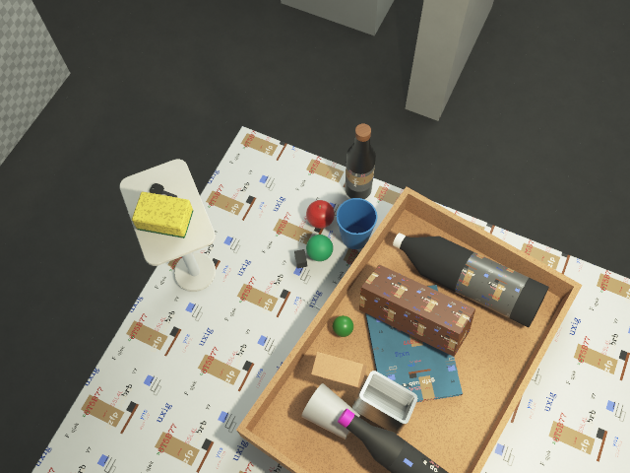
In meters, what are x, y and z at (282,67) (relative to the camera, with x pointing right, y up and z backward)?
(-0.135, 0.689, -2.815)

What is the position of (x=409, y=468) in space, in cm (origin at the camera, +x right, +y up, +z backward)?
(16.6, -40.5, -120.5)

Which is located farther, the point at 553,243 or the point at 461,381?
the point at 553,243

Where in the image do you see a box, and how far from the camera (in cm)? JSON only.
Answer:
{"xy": [416, 309], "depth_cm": 130.1}

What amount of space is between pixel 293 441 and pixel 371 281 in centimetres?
34.0

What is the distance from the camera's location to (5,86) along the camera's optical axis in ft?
8.171

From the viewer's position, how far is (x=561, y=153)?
2.622 m

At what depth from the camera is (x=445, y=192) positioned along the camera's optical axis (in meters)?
2.558

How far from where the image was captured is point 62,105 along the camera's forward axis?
2.751 m

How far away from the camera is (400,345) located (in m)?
1.364

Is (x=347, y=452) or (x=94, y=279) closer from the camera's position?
(x=347, y=452)

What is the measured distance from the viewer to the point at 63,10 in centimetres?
296.2

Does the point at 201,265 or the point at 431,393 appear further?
the point at 201,265

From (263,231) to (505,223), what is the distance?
1.288 metres

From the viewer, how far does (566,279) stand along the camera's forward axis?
4.452 ft

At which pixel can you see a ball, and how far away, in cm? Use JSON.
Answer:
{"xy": [343, 326], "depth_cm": 135.5}

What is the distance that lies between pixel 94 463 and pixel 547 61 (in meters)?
2.330

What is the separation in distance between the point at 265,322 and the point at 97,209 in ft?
4.496

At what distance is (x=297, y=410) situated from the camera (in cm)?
132.9
